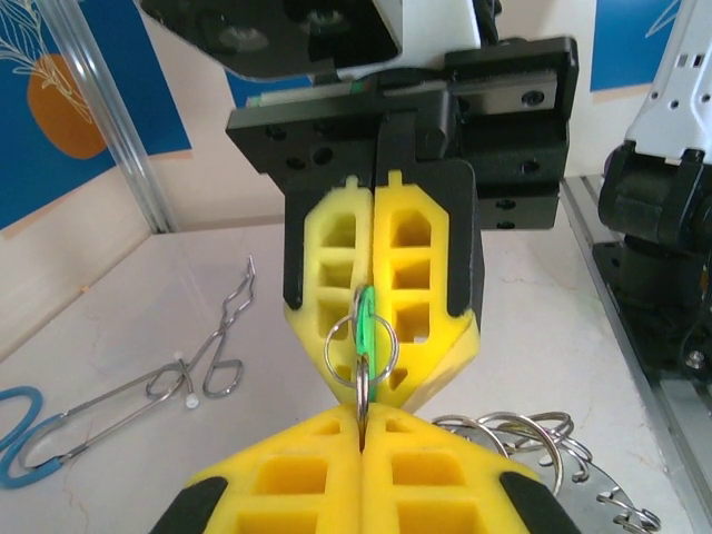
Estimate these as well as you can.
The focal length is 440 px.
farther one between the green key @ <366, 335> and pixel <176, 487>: pixel <176, 487>
